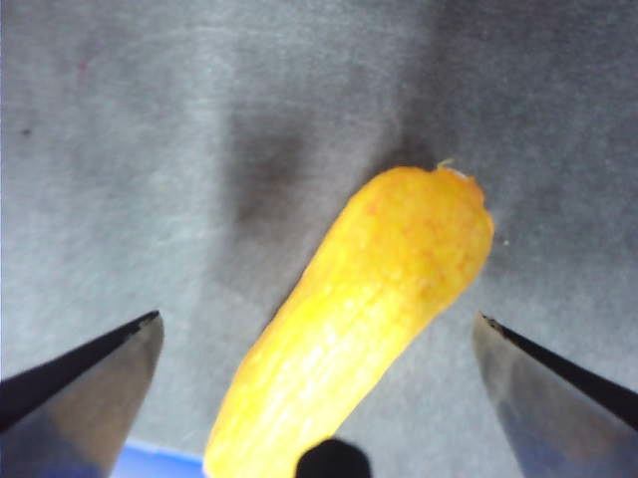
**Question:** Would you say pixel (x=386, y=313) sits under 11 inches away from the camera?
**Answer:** Yes

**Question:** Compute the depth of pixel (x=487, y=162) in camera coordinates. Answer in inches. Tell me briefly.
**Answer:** Roughly 5.9 inches from the viewpoint.

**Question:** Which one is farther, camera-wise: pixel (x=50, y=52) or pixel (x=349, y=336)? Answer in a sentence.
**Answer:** Pixel (x=50, y=52) lies farther out.

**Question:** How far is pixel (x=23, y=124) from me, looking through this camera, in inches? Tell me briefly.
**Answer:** Maybe 6.7 inches.

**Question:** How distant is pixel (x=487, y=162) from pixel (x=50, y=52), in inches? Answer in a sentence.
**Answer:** It's about 6.3 inches.

